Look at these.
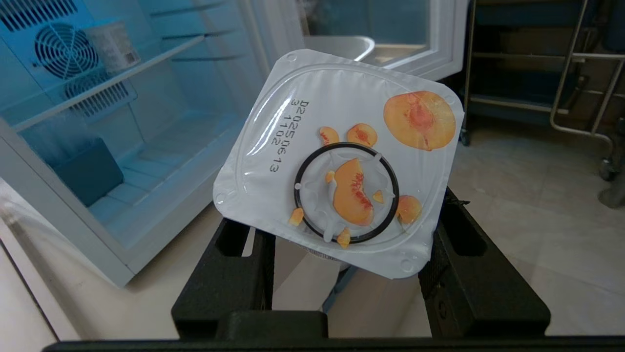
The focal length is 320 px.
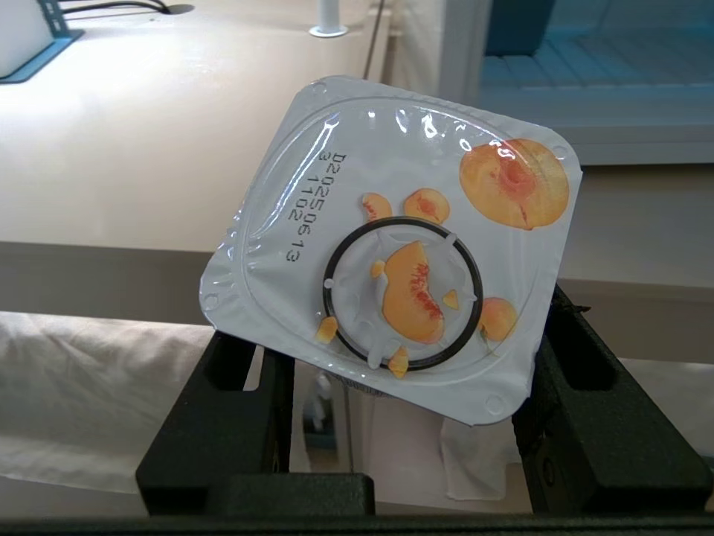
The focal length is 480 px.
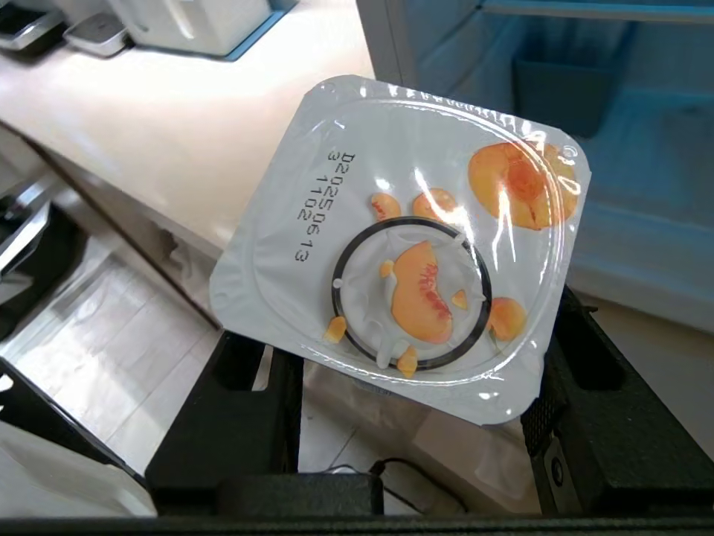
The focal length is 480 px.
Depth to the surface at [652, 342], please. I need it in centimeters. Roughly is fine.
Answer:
38 cm.
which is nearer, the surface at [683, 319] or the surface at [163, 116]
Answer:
The surface at [683, 319].
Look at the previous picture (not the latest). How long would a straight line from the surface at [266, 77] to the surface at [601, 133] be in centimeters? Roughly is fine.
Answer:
39 cm.
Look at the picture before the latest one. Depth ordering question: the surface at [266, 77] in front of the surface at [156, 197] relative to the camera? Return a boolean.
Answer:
False
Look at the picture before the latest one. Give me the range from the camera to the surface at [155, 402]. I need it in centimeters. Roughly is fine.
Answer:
71 cm.
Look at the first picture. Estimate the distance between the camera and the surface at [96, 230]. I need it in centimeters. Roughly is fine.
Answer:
36 cm.
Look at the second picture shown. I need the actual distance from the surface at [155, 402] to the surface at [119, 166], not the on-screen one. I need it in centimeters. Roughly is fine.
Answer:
40 cm.
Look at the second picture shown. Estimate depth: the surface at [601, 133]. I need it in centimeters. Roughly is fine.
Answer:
40 cm.
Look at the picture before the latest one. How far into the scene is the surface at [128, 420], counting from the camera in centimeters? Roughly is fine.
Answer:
73 cm.
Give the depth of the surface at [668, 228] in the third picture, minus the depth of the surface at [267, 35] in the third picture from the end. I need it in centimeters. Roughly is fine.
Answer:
-9 cm.
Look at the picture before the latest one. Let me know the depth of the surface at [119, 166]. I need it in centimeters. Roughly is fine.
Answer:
46 cm.
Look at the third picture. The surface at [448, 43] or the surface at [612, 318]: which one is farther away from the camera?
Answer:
The surface at [612, 318].
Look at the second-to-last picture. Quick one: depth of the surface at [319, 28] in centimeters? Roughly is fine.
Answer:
70 cm.
